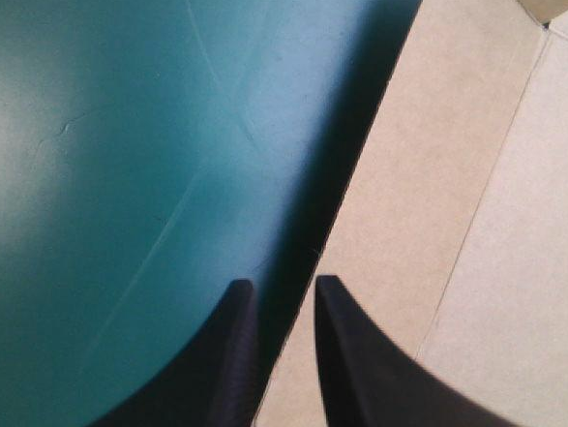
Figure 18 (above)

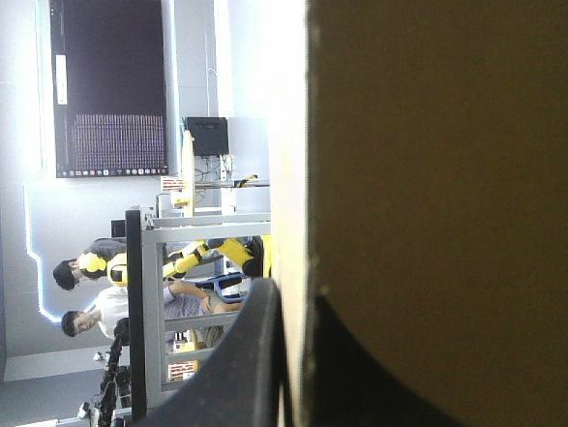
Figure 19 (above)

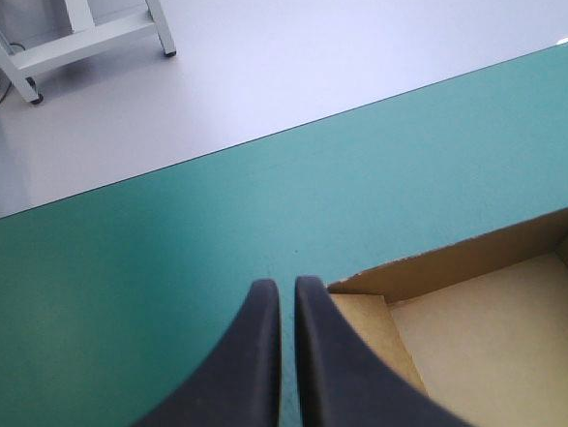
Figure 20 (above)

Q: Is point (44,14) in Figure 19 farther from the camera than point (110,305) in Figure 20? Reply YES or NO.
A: YES
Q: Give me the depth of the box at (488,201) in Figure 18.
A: 26.2cm
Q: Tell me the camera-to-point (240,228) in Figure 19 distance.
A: 172.5cm
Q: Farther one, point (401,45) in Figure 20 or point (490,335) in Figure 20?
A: point (401,45) in Figure 20
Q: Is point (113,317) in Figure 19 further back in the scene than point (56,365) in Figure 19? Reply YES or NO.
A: NO
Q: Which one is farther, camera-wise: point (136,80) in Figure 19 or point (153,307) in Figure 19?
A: point (136,80) in Figure 19
